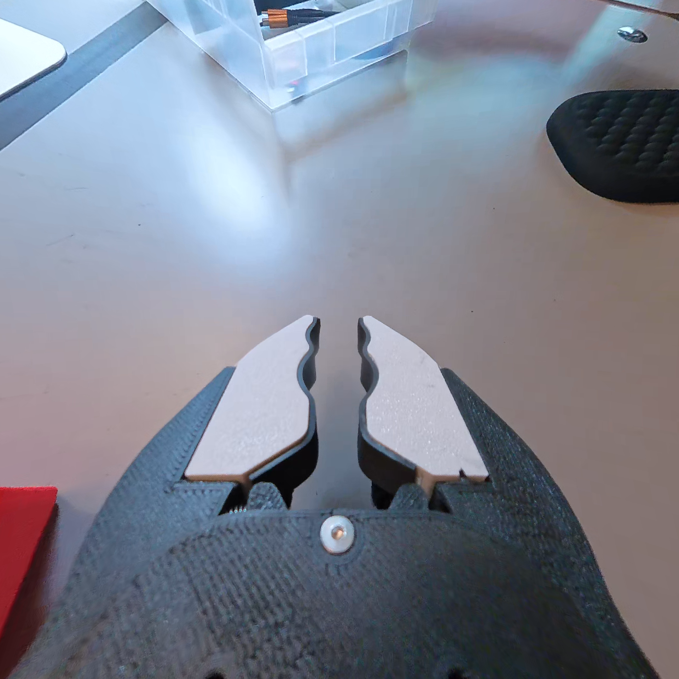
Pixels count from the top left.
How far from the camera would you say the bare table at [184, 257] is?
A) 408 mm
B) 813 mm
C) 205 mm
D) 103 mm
C
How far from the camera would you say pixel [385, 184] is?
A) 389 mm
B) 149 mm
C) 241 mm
C
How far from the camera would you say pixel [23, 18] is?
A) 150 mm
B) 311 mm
B
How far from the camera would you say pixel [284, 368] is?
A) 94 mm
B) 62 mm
A
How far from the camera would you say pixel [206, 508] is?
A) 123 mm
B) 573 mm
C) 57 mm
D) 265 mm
C
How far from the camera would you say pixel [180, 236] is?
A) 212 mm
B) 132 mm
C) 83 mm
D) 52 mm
A
